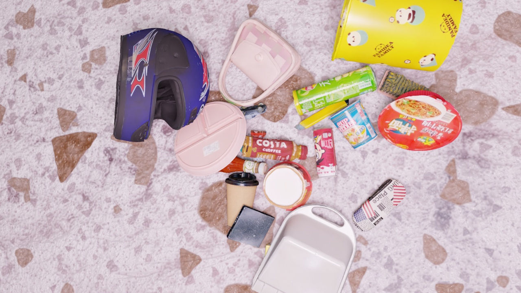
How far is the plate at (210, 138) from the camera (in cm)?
102.7
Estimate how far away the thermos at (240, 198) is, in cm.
102.3
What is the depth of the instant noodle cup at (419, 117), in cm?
93.3
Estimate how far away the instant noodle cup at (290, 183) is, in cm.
99.1
